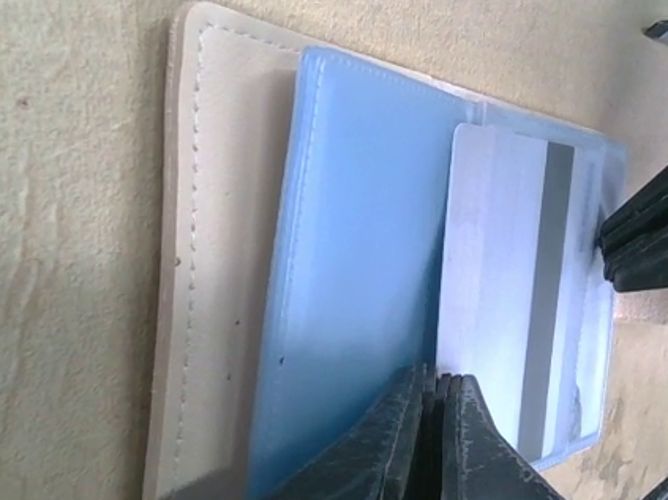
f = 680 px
**Question:** From the camera's point of view, how much farther is the spot at x=400, y=149 than the spot at x=82, y=21? (in cm)
**Answer:** 3.0 cm.

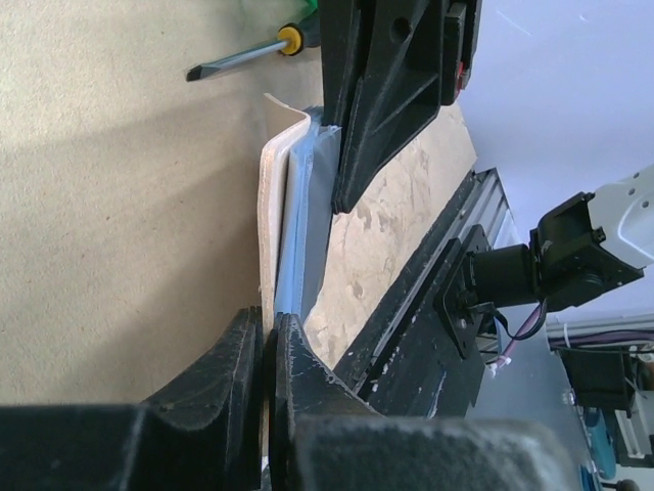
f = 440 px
**Question:** From the camera's point of view, how much farther is the spot at x=450, y=138 than the spot at x=158, y=90? (in cm)
**Answer:** 37.9 cm.

